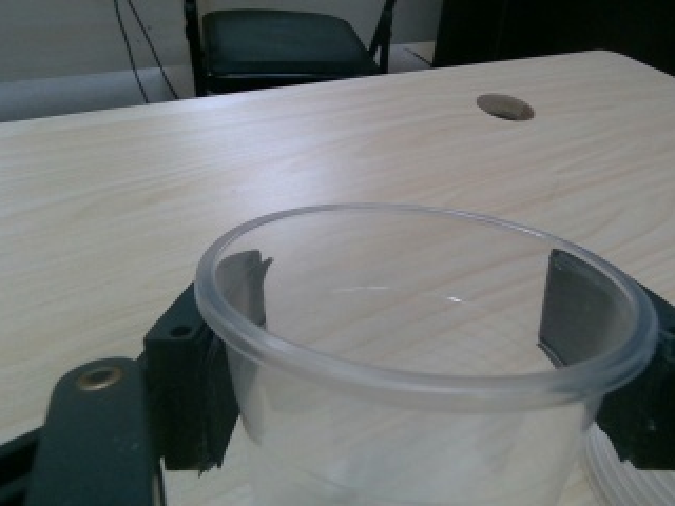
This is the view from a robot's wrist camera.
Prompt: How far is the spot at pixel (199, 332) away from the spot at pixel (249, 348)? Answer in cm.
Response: 1.3 cm

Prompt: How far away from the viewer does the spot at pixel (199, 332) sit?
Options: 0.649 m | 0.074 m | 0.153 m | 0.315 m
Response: 0.074 m

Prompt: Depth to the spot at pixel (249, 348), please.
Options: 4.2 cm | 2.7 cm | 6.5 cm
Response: 6.5 cm

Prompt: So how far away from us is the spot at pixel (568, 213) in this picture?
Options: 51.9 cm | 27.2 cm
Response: 27.2 cm

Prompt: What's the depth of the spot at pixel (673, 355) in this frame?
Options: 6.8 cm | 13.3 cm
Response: 6.8 cm

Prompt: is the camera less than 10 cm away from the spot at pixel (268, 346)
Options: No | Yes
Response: Yes

